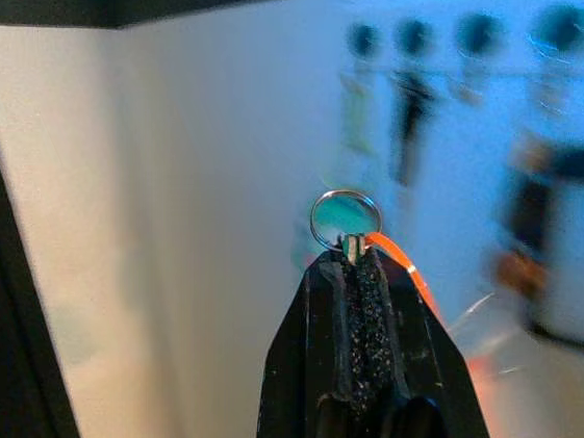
1. Along the viewing direction, how far away is pixel (351, 407)? Answer in a sentence.
Pixel (351, 407) sits 6.7 centimetres from the camera.
2. What's the depth of pixel (413, 391) in this frame? Answer in a sentence.
Relative to the camera, pixel (413, 391) sits at a depth of 6.7 centimetres.
3. Find the depth of pixel (325, 379). Answer in a sentence.
In this image, the depth of pixel (325, 379) is roughly 7.0 centimetres.
4. Depth of pixel (430, 382) from the viewer? Answer in a sentence.
In camera coordinates, pixel (430, 382) has a depth of 7.0 centimetres.
